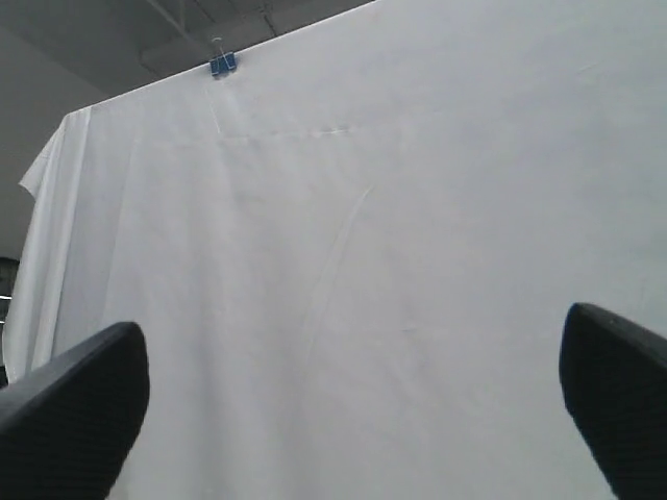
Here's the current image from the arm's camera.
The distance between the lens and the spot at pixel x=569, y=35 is 73.7 cm.
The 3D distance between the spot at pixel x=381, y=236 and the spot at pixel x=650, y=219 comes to 34.3 cm.
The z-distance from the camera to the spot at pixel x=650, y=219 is 63.2 cm.
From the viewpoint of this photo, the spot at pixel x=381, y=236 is 77.1 cm away.
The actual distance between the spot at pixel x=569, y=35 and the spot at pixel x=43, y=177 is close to 94.8 cm.
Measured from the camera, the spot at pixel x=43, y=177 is 99.9 cm away.
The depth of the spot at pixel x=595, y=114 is 69.0 cm.
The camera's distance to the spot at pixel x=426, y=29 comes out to 84.1 cm.
